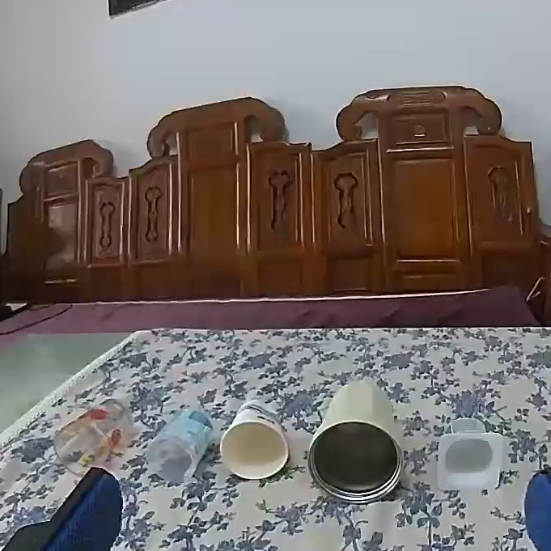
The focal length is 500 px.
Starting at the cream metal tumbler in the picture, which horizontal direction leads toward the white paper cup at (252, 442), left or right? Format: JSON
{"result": "left"}
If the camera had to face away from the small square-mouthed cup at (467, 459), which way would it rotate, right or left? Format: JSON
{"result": "left"}
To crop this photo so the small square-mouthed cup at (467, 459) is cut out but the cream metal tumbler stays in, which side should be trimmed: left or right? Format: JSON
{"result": "right"}
